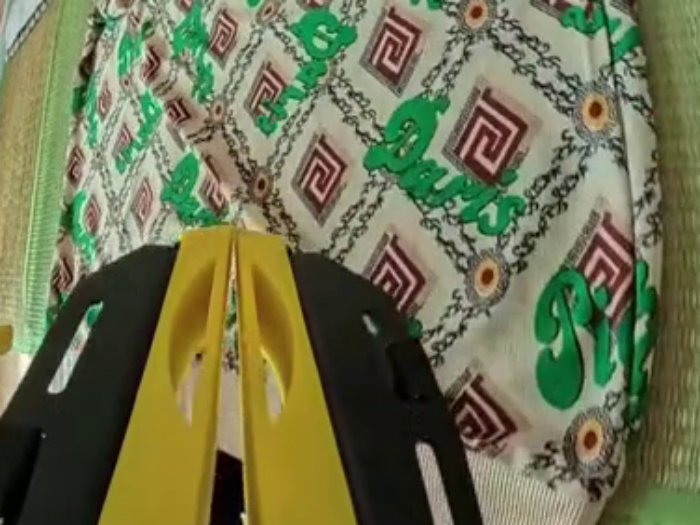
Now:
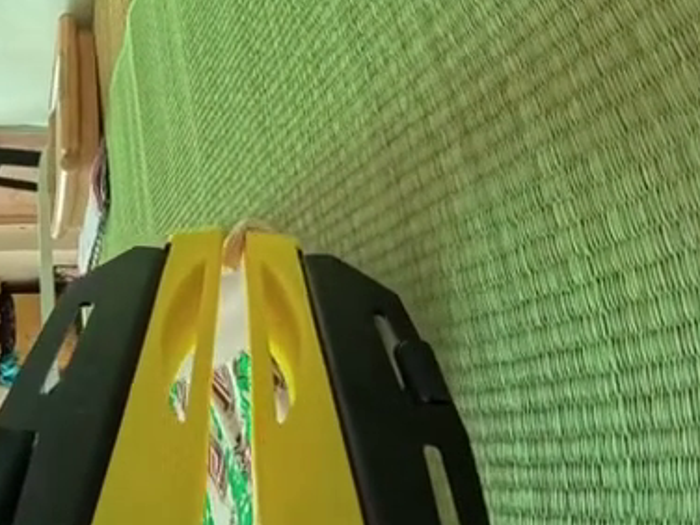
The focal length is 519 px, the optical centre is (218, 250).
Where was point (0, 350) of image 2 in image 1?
out of view
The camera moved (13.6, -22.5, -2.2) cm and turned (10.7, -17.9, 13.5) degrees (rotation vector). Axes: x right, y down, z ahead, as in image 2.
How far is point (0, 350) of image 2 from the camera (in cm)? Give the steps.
Match in image 1: out of view, so can't triangulate
Depth ~ 256.9 cm
